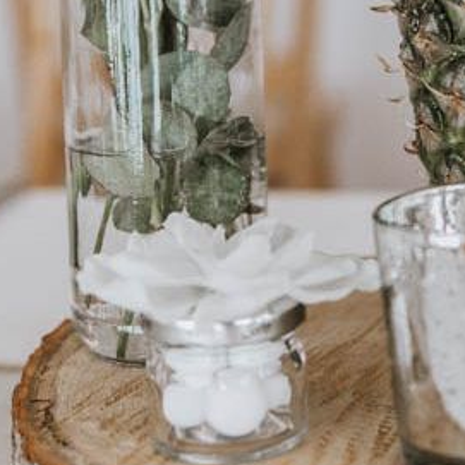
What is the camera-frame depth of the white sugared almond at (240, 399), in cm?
52.4
